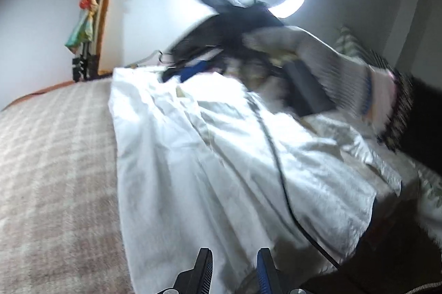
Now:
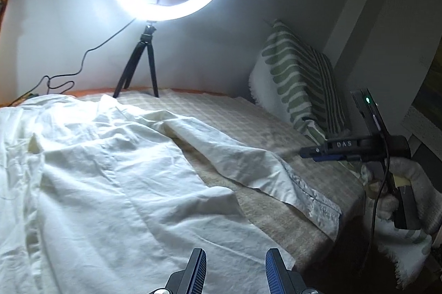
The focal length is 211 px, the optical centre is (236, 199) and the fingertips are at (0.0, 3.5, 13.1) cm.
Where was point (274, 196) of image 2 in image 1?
[357, 157]
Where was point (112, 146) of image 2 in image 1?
[246, 105]
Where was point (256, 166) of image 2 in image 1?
[344, 135]
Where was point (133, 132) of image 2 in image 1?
[255, 99]
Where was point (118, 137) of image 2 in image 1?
[248, 100]
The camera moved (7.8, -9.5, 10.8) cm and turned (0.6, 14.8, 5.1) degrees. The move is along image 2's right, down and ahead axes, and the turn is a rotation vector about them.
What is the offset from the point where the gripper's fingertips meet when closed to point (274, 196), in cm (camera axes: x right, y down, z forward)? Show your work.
In image 1: (357, 157)
Lens distortion: too large to triangulate
Depth: about 32.1 cm
Right of the camera = (x - centre x) * depth / focal length = (274 - 236) * 32.1 / 211 = 5.8 cm
Down from the camera = (y - centre y) * depth / focal length = (196 - 199) * 32.1 / 211 = -0.5 cm
From the fingertips = (right, down, depth) - fingertips = (5.8, -0.5, 32.1) - (0.0, 3.5, 13.1) = (5.8, -4.0, 19.0) cm
Is that point where the fingertips would close? no
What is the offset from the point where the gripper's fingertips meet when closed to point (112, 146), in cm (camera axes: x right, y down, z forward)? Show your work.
In image 1: (246, 105)
Lens distortion: too large to triangulate
Depth: about 24.9 cm
Right of the camera: about -17.2 cm
Down from the camera: about -7.4 cm
From the fingertips = (right, down, depth) - fingertips = (-17.2, -7.4, 24.9) - (0.0, 3.5, 13.1) = (-17.2, -10.9, 11.8) cm
Is that point where the fingertips would close? no
